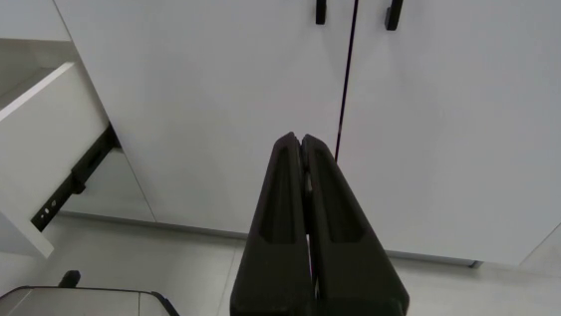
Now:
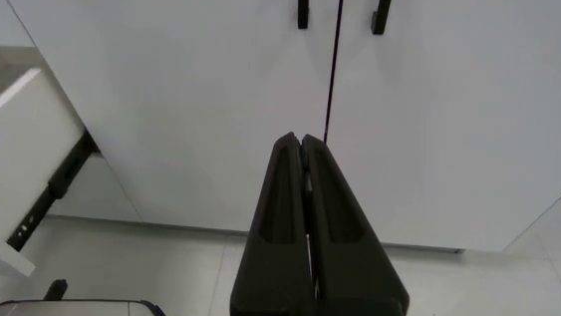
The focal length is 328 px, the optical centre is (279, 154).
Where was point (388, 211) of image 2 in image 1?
[400, 216]
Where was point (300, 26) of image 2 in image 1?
[318, 21]
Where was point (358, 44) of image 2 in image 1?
[372, 41]
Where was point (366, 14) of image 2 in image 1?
[380, 9]
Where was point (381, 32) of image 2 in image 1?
[394, 28]
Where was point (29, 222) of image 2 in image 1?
[51, 206]
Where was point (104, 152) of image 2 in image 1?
[124, 147]
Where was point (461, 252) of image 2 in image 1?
[477, 267]
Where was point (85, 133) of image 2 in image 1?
[108, 126]
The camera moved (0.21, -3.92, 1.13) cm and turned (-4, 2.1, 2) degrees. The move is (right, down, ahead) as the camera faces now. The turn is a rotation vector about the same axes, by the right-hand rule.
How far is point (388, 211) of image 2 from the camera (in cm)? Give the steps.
In image 1: (400, 216)
Lens distortion: small
With the camera's turn undone = (400, 216) rotated by (4, -2.1, -2) degrees = (387, 188)
Parallax in y = 188 − 211 = -23 px
Pixels from centre = 188 − 154 = 34 px
Depth = (focal length × move down − pixels from centre × move ahead) / parallax = (328 × (-3.92) − 34 × 1.13) / (-23) = (-1285.76 − 38.42) / (-23) = -1324.18 / (-23) = 57.6 cm
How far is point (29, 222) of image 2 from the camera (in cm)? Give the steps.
In image 1: (51, 206)
Lens distortion: small
With the camera's turn undone = (51, 206) rotated by (4, -2.1, -2) degrees = (37, 192)
Parallax in y = 192 − 222 = -30 px
Pixels from centre = 192 − 154 = 38 px
Depth = (focal length × move down − pixels from centre × move ahead) / parallax = (328 × (-3.92) − 38 × 1.13) / (-30) = (-1285.76 − 42.94) / (-30) = -1328.7 / (-30) = 44.3 cm
